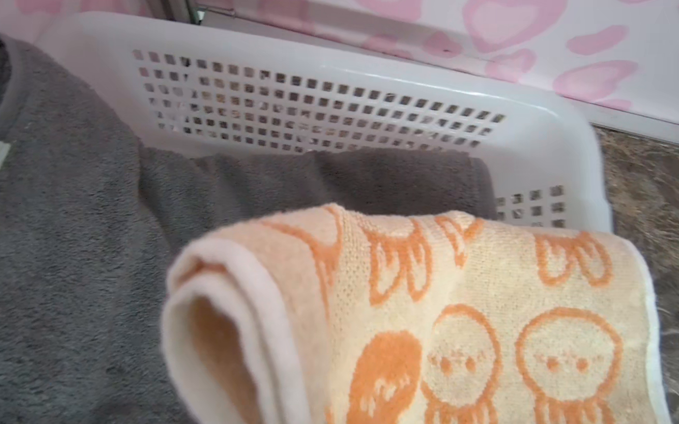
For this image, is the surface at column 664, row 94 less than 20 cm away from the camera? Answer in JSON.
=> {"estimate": false}
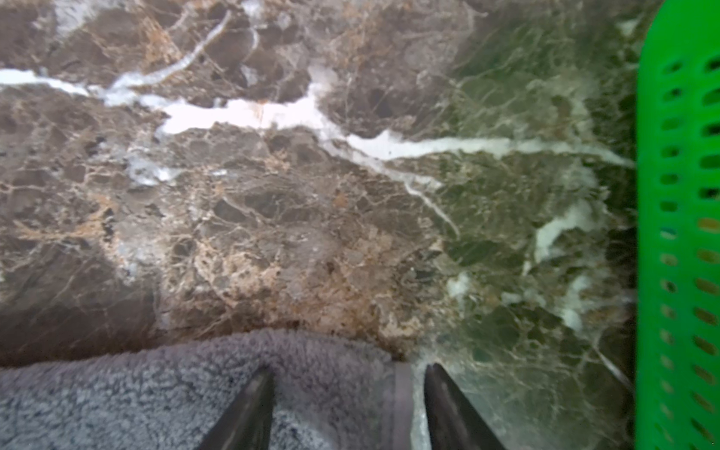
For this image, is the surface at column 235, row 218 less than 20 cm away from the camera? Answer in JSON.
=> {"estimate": true}
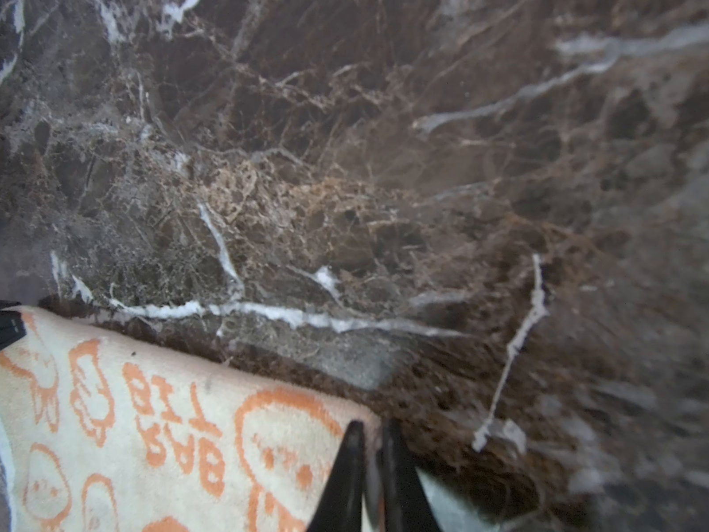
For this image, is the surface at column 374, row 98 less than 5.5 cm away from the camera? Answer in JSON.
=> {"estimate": false}
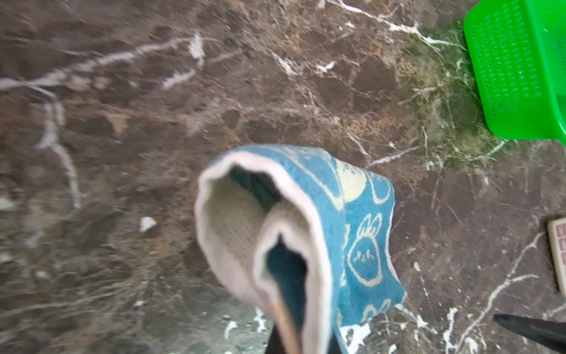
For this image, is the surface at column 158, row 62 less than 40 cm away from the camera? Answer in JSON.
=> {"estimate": true}
